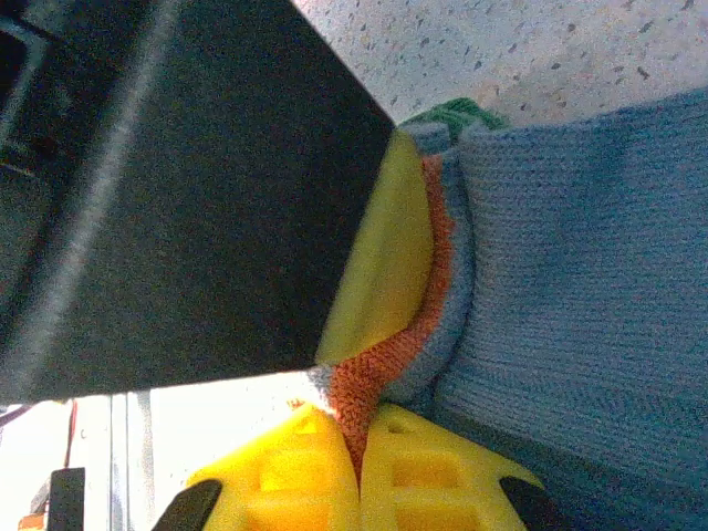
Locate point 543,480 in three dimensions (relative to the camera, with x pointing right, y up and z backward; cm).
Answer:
(3.2, -3.6, -7.4)

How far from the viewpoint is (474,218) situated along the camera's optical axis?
0.265 feet

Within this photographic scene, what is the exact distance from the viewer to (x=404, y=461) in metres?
0.071

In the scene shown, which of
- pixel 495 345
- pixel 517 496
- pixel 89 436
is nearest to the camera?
pixel 517 496

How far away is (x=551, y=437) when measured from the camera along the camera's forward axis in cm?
7.3

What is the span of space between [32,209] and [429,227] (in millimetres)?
59

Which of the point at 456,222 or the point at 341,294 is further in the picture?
the point at 456,222

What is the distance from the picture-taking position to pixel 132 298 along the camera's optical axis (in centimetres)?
4.5

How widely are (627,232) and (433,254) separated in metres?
0.033

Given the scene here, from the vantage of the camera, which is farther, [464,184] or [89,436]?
[89,436]

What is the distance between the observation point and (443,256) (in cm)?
8.4

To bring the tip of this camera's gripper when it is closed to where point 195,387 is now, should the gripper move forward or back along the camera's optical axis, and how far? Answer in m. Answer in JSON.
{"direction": "forward", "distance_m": 0.105}

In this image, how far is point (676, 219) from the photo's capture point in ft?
0.223

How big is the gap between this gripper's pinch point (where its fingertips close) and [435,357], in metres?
0.024

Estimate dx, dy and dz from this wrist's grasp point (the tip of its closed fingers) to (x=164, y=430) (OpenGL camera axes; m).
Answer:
(-0.097, -0.046, -0.122)

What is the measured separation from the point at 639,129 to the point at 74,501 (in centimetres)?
34.8

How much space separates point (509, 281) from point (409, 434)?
0.033m

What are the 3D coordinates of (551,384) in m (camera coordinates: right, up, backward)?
(0.034, -0.020, -0.075)

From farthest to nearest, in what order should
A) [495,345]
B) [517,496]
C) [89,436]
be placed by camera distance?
[89,436] > [495,345] > [517,496]

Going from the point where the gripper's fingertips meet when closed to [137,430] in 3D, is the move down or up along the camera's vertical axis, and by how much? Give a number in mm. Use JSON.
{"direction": "down", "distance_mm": 56}

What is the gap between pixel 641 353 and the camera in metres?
0.068

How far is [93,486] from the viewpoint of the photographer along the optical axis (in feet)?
0.905

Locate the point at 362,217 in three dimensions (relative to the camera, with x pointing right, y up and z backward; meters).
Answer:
(0.001, 0.007, -0.061)

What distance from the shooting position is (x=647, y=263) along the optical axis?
70 mm

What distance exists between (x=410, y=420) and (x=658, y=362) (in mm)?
42

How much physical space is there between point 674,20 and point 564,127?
0.034 metres
